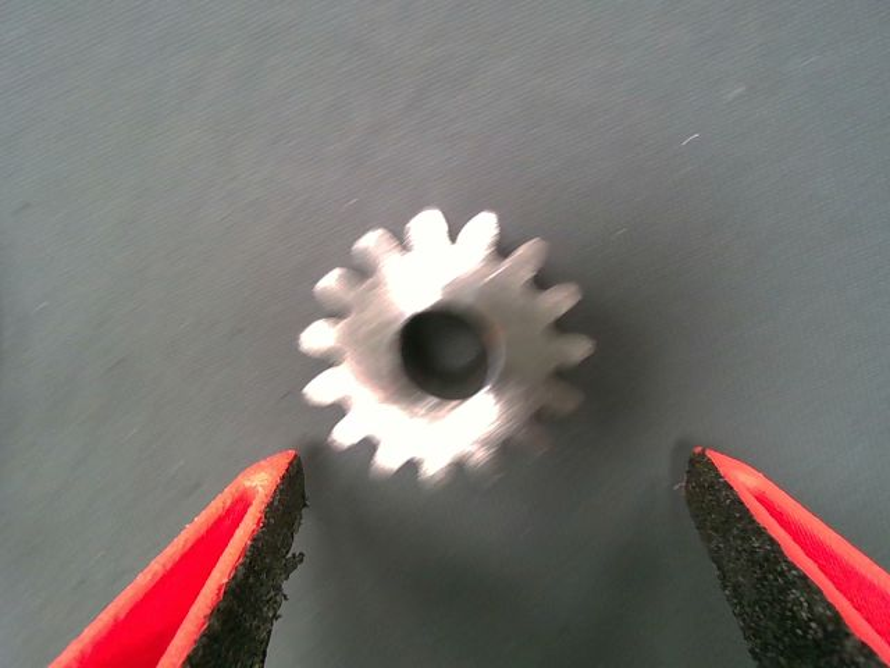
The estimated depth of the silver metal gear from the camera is 78 mm.
